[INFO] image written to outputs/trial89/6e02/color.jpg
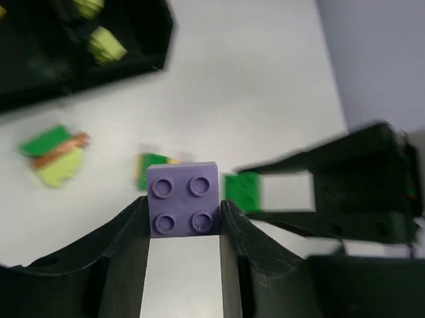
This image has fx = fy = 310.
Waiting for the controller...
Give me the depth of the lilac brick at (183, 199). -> About 5.6 inches.
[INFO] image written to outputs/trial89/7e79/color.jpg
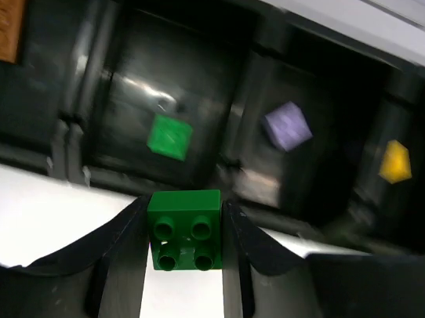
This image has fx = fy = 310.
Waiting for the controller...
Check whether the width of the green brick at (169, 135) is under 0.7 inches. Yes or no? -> No.
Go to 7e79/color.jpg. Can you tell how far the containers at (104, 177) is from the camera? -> About 10.0 inches.
